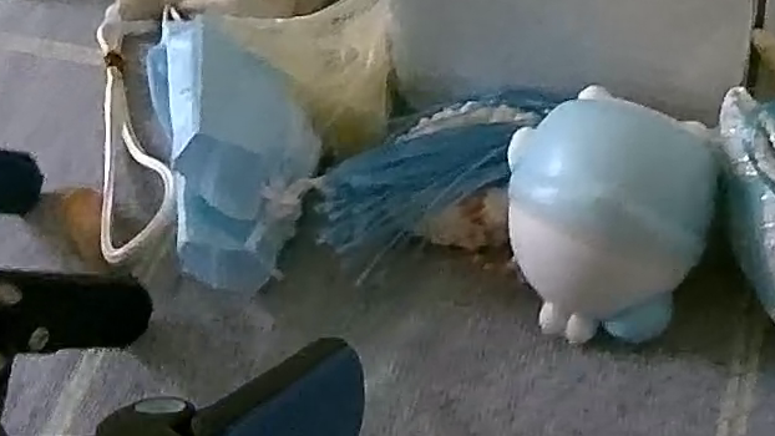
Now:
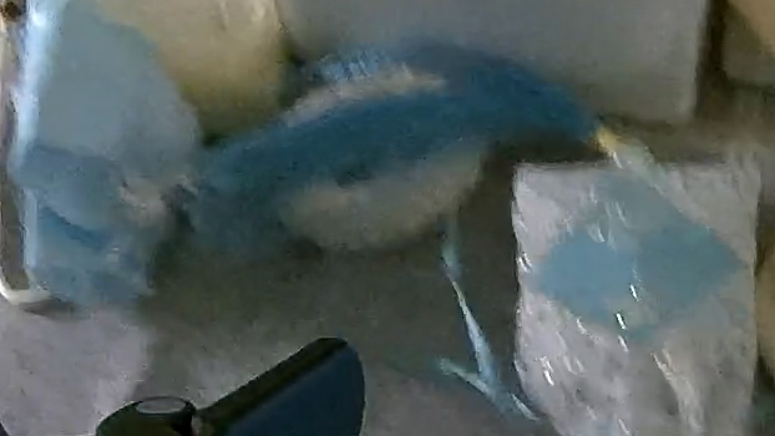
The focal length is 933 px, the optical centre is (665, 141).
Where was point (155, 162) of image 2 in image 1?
[289, 169]
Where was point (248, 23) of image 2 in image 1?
[360, 63]
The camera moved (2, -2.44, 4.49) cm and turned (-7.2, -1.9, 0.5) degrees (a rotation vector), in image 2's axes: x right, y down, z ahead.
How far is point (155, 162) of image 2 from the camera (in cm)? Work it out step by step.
Same point in image 1: (289, 169)
Lens distortion: too large to triangulate
Estimated depth ≈ 16.8 cm
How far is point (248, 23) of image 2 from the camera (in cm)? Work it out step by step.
Same point in image 1: (360, 63)
Lens distortion: too large to triangulate
Estimated depth ≈ 19.9 cm
